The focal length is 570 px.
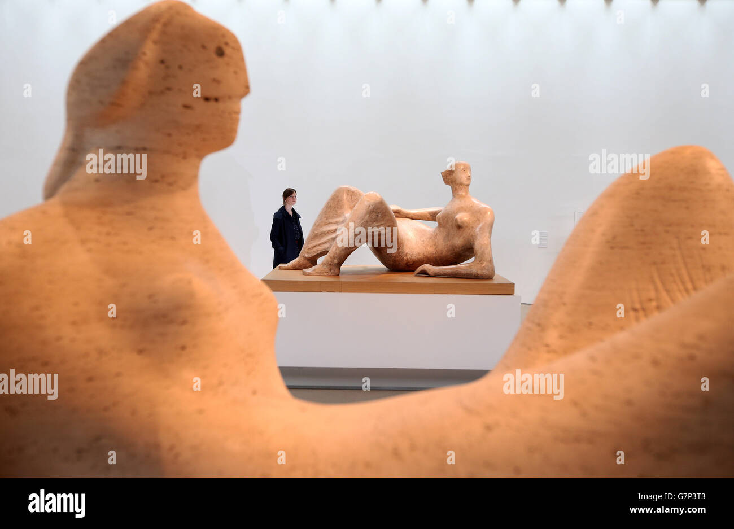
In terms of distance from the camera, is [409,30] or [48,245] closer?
[48,245]

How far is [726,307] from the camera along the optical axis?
475mm

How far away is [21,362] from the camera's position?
560 mm

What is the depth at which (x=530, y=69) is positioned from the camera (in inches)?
240

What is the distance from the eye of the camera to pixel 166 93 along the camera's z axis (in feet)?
2.25

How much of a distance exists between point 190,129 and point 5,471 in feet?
1.40

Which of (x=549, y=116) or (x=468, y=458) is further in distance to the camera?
(x=549, y=116)

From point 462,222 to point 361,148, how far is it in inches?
111

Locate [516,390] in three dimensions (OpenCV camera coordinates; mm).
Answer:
(151, 128, 576)

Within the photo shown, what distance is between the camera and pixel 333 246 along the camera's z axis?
360 cm

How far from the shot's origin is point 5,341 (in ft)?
1.84

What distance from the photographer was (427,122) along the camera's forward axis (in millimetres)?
6094

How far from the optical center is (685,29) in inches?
241

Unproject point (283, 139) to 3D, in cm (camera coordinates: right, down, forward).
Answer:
(-90, -133, 607)

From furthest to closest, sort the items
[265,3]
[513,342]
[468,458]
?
[265,3]
[513,342]
[468,458]

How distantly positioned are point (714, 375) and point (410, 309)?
2.98 m

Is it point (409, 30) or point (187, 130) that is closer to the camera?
point (187, 130)

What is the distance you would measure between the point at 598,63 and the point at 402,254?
12.6 ft

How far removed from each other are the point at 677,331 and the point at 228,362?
464 mm

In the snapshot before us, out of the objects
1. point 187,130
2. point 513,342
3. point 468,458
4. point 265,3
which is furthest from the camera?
point 265,3

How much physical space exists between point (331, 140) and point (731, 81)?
14.5 ft

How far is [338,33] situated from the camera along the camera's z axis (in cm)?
602

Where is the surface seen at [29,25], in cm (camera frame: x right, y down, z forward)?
(-364, -258, 612)
